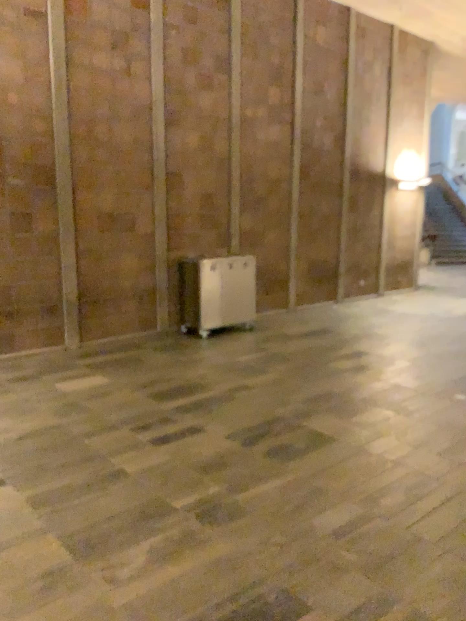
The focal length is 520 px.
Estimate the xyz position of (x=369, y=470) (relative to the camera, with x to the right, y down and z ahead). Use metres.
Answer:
(0.83, 1.00, 3.22)

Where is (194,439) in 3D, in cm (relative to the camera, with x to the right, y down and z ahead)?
(-28, 91, 365)

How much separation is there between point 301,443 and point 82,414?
1.70m

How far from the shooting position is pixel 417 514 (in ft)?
9.07

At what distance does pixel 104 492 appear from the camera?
2939 millimetres

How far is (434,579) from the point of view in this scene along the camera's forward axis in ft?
7.43

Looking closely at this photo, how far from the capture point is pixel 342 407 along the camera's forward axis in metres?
4.24

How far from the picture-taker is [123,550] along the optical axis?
2.44 meters

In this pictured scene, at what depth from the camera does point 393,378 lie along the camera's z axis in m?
4.91

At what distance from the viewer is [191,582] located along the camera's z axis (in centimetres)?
223

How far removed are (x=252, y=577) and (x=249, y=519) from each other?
44 cm

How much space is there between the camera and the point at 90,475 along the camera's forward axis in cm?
313

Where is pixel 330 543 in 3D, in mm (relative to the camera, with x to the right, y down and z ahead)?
(461, 1127, 2510)

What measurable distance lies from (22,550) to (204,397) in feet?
7.19

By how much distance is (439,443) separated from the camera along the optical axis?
11.8 ft

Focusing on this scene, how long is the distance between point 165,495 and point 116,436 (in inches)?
34.8
